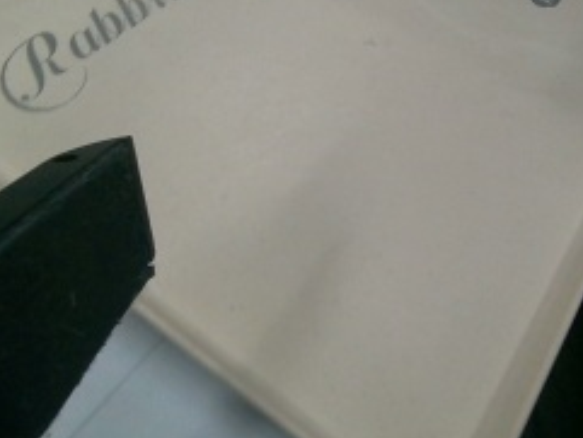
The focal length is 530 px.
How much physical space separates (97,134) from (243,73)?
61 millimetres

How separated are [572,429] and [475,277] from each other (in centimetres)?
10.4

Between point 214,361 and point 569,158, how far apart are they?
0.581 feet

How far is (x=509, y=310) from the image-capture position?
191 mm

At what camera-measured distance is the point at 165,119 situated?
0.688ft

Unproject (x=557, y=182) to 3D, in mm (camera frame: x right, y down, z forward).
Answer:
(118, -16, 219)

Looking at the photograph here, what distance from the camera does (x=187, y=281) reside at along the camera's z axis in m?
0.184

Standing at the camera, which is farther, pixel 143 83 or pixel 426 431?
pixel 143 83

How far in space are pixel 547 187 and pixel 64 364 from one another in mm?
204

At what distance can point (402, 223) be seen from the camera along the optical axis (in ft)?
0.662

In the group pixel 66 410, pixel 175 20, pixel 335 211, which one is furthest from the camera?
pixel 175 20

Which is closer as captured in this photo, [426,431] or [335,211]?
[426,431]

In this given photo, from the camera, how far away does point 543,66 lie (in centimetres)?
24.8

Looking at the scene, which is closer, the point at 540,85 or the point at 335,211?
the point at 335,211

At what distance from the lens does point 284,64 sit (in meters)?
0.228

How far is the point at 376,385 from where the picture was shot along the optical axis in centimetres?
17.5

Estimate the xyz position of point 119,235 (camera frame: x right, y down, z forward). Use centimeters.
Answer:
(-2.5, 0.2, 8.4)

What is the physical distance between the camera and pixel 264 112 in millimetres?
216

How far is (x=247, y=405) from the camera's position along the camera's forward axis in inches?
6.77

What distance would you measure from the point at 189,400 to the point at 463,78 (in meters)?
0.179

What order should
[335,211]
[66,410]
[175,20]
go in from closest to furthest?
[66,410] → [335,211] → [175,20]

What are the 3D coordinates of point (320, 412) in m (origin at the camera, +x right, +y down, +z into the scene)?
(0.010, 0.062, 0.170)

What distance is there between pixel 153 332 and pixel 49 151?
0.075 m
